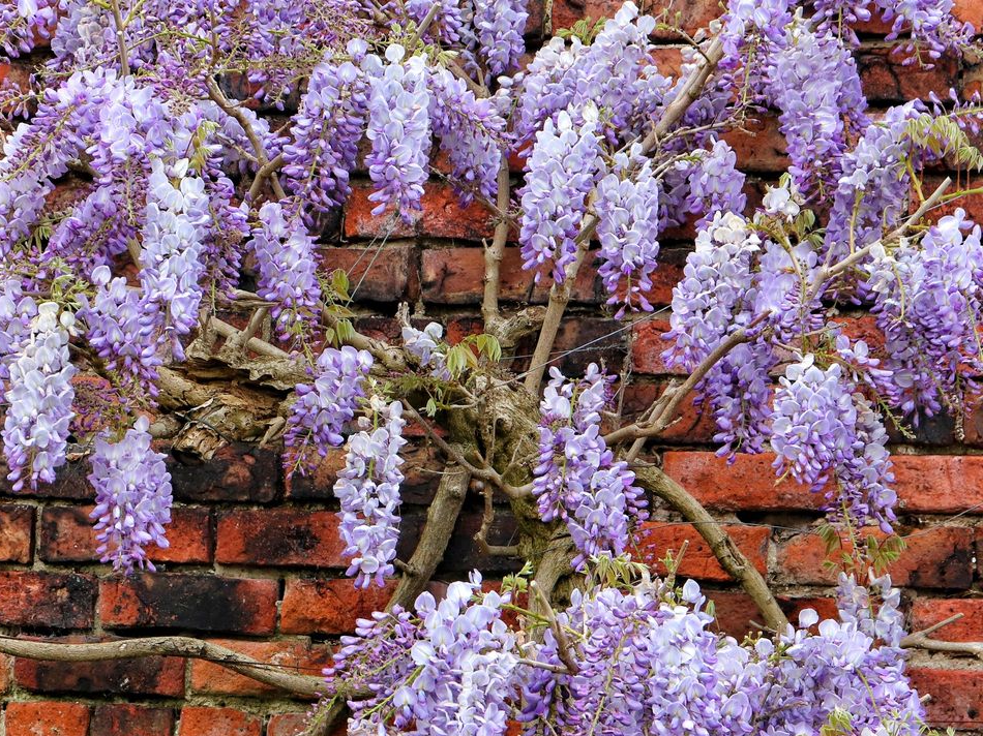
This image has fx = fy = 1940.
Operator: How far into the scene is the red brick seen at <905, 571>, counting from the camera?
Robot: 2.44 m
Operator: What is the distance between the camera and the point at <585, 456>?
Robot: 2.16 m
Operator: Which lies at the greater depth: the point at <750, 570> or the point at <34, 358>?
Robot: the point at <750, 570>
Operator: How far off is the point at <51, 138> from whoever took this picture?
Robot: 2.13 m
